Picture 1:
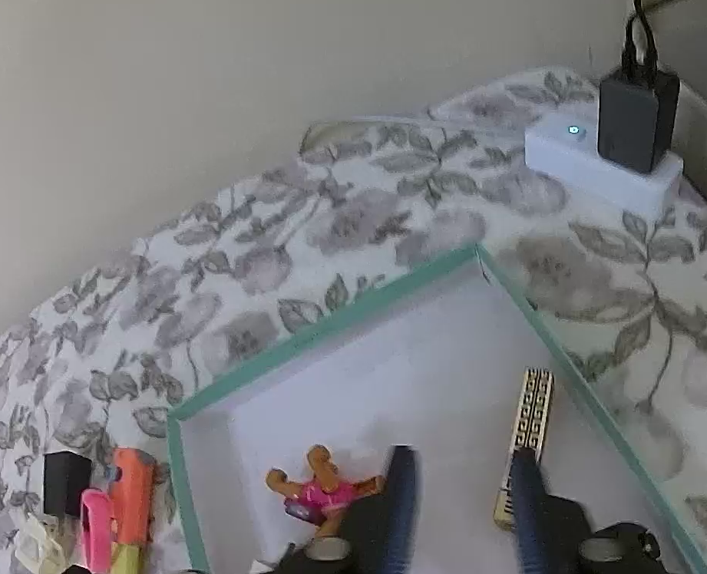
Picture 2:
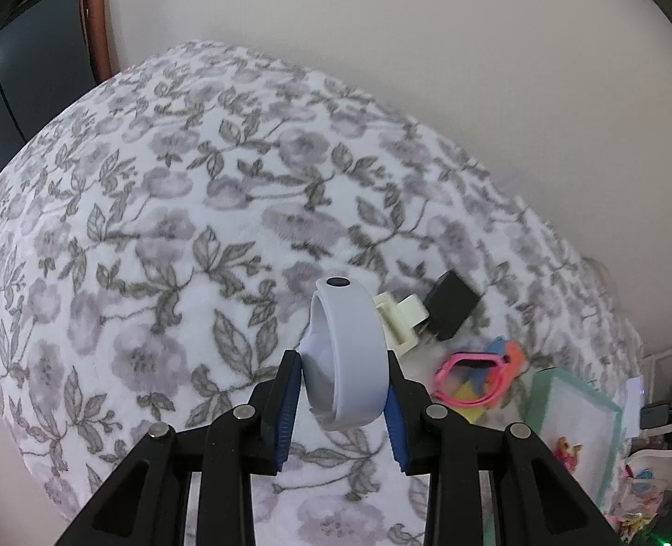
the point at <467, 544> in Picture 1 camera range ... 20.0 cm.
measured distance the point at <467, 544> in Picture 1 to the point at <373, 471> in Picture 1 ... 6.5 cm.
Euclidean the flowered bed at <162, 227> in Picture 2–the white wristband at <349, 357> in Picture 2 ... 24.1 cm.
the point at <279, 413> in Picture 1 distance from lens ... 28.8 cm.
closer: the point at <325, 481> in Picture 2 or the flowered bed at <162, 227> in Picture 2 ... The point at <325, 481> in Picture 2.
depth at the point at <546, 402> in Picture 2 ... 20.6 cm.
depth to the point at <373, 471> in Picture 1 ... 24.3 cm.
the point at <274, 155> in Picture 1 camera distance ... 49.0 cm.
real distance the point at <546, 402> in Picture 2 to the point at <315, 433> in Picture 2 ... 22.8 cm.
